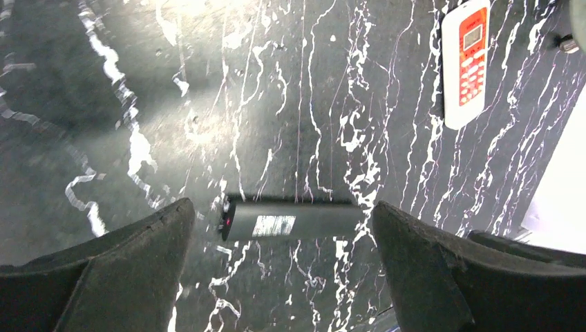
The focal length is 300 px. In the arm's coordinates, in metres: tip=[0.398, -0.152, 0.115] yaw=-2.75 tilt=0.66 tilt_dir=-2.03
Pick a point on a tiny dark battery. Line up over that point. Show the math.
Tiny dark battery: at (255, 220)
Where the gripper would land: (218, 142)
Error right in the image ≈ 0.021 m
Error up in the image ≈ -0.070 m
Image right, in the arm's axes = (cos(yaw), sin(yaw)) = (cos(-2.75), sin(-2.75)) = (-0.924, -0.382)
Image up, in the arm's axes = (-sin(yaw), cos(yaw)) = (0.382, -0.924)
Move = error right × image right + error up × image up = 0.021 × (-0.924, -0.382) + (-0.070) × (0.382, -0.924) = (-0.046, 0.057) m
New position = tip + move = (0.398, -0.152) + (-0.046, 0.057) = (0.352, -0.095) m
Length of the move = √((-0.046)² + 0.057²) = 0.073 m
Lined up already (within 0.02 m)? 0.073 ≥ 0.02, so no
